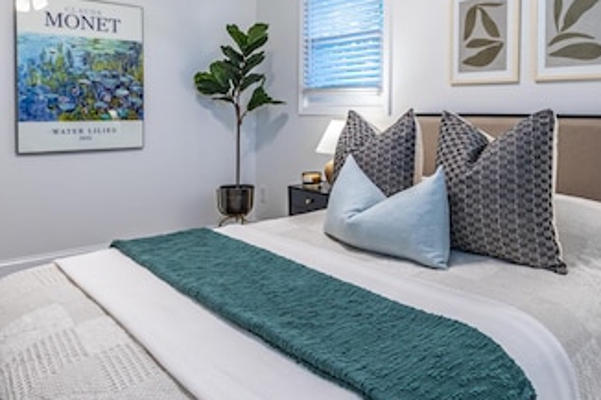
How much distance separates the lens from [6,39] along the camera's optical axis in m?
3.36

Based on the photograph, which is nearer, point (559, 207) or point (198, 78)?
point (559, 207)

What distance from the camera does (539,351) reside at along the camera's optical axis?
46.3 inches

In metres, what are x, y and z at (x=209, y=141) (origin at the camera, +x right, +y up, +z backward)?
(-0.75, 0.52, -4.32)

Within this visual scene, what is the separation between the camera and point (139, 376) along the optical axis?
1.10 metres

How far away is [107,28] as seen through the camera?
3658mm

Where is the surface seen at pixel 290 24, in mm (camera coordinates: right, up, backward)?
(-74, 1441, -4007)

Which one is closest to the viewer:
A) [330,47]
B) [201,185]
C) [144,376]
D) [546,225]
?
[144,376]

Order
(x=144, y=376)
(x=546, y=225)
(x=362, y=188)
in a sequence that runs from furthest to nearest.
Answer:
(x=362, y=188) > (x=546, y=225) > (x=144, y=376)

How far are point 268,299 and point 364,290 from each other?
269 mm

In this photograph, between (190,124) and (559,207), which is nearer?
(559,207)

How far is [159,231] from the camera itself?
4.19 meters

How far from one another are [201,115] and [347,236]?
264 cm

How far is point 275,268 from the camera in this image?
167 cm

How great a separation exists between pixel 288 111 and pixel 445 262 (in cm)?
270

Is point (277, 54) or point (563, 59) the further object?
point (277, 54)

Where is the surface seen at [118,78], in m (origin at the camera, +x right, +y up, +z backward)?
(-1.31, 0.91, -3.75)

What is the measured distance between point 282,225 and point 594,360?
1.35 meters

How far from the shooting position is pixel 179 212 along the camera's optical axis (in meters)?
4.27

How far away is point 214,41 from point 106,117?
110 cm

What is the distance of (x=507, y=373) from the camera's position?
108 cm

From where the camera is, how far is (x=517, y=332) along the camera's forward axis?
120 centimetres

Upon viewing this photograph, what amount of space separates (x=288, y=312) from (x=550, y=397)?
0.63m
